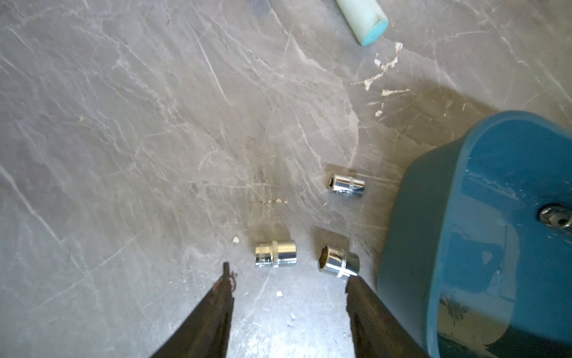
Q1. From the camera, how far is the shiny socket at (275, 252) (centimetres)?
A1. It's roughly 14.5 centimetres from the lens.

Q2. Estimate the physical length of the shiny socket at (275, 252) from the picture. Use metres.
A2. close to 0.030 metres

